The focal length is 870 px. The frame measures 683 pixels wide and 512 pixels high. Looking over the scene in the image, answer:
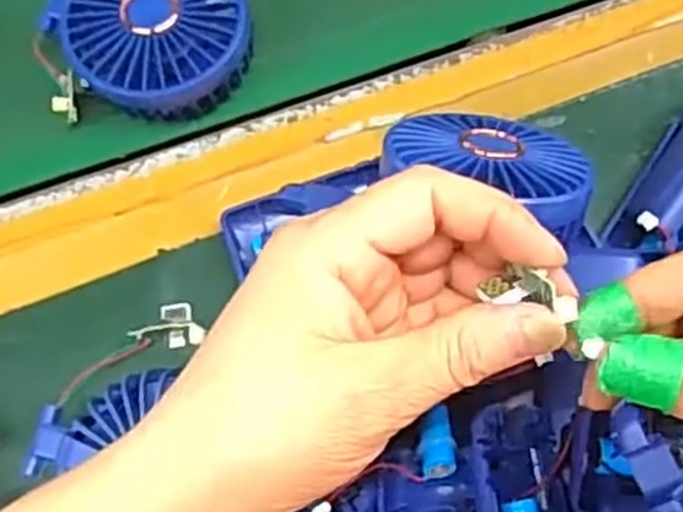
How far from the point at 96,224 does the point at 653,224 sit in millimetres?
260

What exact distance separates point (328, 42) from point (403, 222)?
24.7cm

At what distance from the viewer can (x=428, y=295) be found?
0.28 m

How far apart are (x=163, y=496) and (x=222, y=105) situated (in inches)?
10.12

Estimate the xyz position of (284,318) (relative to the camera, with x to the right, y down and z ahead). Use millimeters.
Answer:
(-14, 17, 234)

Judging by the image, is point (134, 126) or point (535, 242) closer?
point (535, 242)

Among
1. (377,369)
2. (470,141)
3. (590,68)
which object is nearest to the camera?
(377,369)

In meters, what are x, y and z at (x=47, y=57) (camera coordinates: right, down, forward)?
(-0.139, -0.096, 0.439)

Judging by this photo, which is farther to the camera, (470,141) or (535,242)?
(470,141)

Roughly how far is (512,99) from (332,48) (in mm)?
101

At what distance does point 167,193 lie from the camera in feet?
1.43

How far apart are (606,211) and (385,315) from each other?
0.19m

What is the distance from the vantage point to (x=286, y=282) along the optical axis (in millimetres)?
235

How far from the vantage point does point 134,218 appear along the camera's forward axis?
432mm

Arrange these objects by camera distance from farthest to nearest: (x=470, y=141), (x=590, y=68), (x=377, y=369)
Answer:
(x=590, y=68)
(x=470, y=141)
(x=377, y=369)

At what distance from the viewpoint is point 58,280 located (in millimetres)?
429

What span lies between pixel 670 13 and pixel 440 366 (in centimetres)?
29.6

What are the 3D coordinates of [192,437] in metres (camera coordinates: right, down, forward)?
(-0.039, 0.048, 0.238)

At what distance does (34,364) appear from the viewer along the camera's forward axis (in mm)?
417

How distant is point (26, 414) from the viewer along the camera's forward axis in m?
0.41

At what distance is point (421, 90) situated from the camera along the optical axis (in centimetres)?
44.3

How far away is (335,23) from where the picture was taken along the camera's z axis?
0.47 metres

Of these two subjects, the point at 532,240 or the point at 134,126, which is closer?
the point at 532,240
